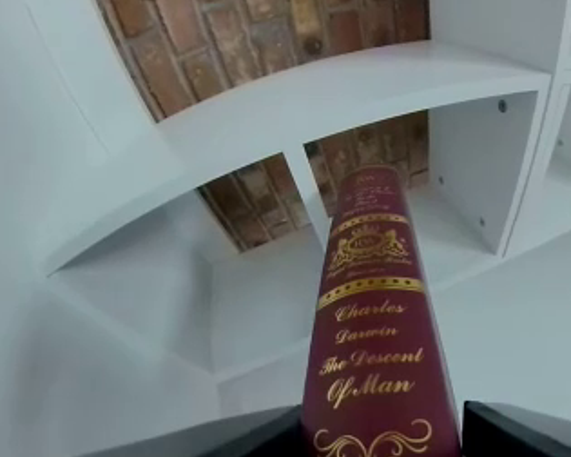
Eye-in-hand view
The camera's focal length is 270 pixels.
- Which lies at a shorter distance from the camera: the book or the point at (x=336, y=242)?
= book
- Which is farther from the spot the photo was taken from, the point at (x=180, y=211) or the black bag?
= Not in view.
